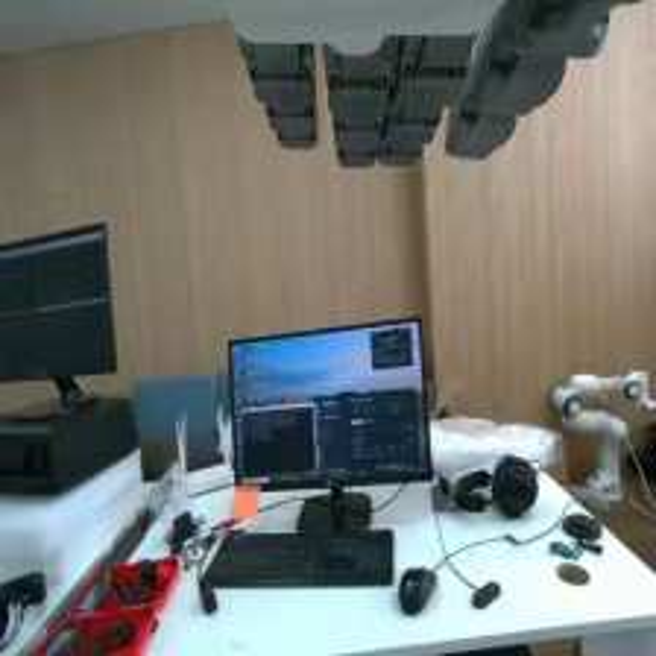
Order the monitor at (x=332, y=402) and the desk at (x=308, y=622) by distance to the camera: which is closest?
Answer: The desk
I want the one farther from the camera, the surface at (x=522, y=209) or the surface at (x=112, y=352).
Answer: The surface at (x=522, y=209)
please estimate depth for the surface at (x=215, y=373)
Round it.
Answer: Approx. 2.8 m
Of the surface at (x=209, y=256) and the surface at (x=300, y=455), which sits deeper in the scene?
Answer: The surface at (x=209, y=256)
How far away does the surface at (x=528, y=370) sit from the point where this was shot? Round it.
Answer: Approx. 2.5 m
